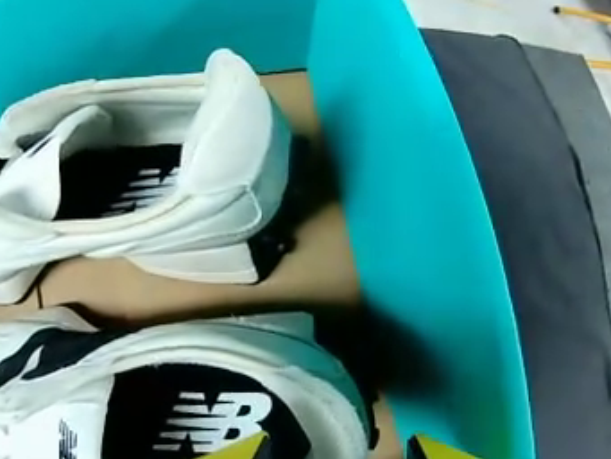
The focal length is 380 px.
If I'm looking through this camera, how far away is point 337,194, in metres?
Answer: 0.230 m
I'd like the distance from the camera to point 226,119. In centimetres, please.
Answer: 11.1 cm
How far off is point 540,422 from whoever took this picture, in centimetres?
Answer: 20.9 cm
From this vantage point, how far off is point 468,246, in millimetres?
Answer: 96 mm
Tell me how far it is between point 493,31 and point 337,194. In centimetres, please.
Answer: 151.4 cm
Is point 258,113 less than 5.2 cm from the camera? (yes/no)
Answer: no
